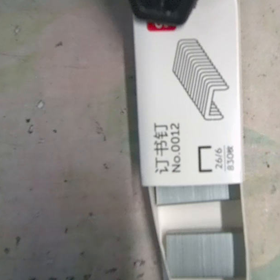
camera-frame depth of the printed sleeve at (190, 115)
8.8 cm
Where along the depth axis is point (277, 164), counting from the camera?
9.5 cm
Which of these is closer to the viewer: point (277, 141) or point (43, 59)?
point (277, 141)
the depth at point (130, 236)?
10.6 cm
